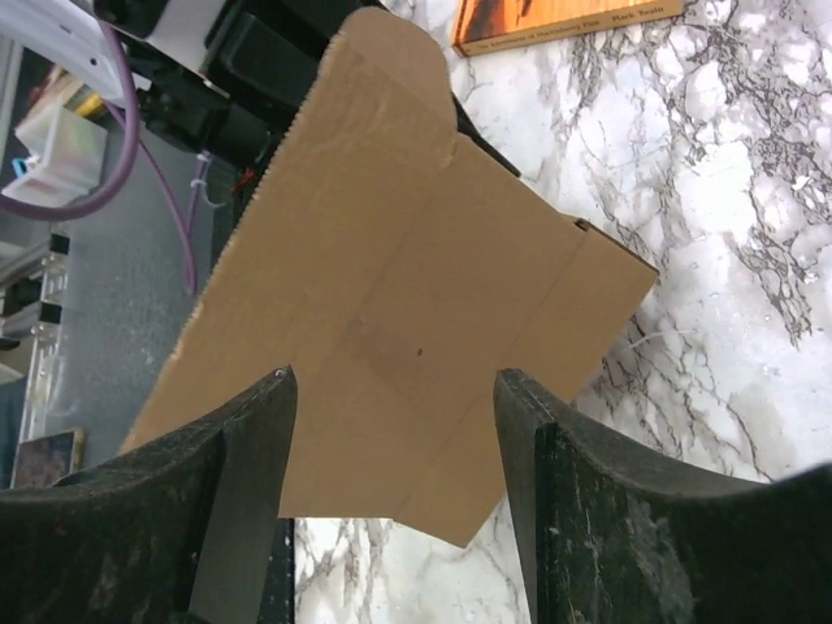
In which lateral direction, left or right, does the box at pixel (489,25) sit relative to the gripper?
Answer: My answer: right.
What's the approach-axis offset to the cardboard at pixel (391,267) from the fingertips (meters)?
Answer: It's 0.045m.
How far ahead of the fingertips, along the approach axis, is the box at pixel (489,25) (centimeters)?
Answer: Around 35.3cm to go.
